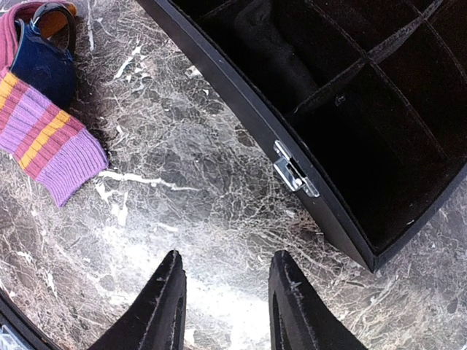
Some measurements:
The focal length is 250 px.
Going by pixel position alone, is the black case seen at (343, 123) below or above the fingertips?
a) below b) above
b) above
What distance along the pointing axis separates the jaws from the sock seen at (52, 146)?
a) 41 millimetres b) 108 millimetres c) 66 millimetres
b) 108 millimetres
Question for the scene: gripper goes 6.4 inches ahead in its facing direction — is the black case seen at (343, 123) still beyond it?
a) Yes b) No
b) No
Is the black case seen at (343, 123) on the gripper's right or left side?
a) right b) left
a) right
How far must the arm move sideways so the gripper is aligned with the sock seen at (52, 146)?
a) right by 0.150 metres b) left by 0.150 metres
b) left by 0.150 metres
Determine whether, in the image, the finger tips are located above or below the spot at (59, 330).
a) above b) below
a) above
